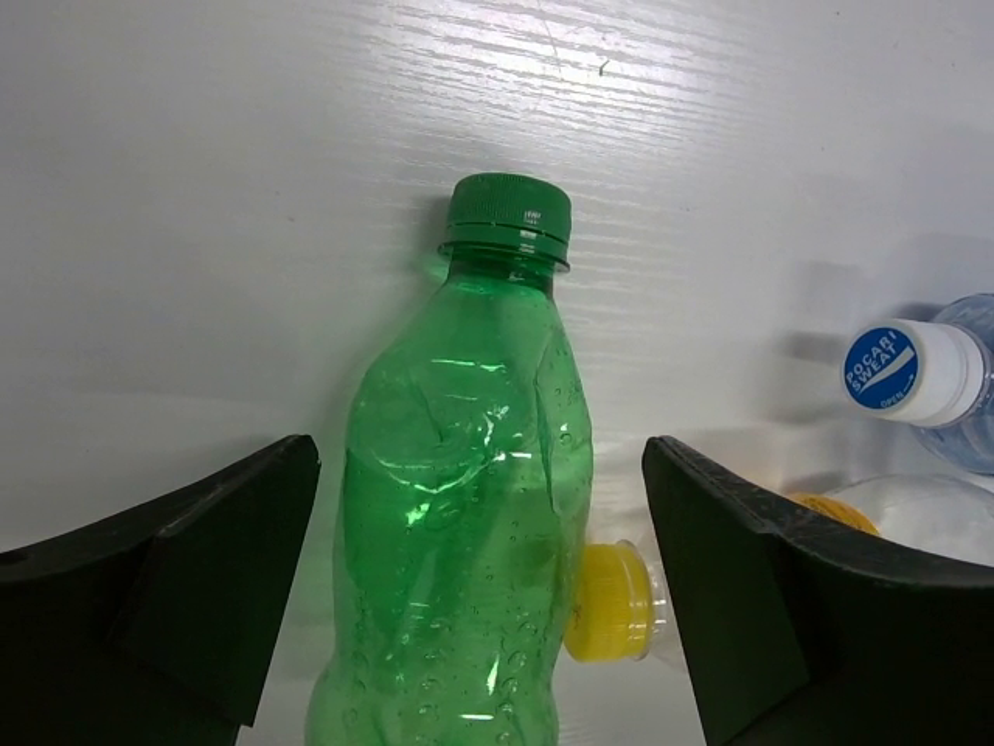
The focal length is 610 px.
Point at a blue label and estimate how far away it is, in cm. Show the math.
Position in the image: (881, 361)
Edges: (881, 327), (881, 407)
Span in the image = 407 - 327 = 80 px
Actual span ≈ 2.4 cm
Distance from the camera = focal length · actual span / span in the image = 610 · 2.4 / 80 = 18.3 cm
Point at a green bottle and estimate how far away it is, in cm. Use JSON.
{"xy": [463, 505], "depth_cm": 12.5}
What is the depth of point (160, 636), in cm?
8.4
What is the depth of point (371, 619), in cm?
12.7
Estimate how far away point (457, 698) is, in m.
0.128
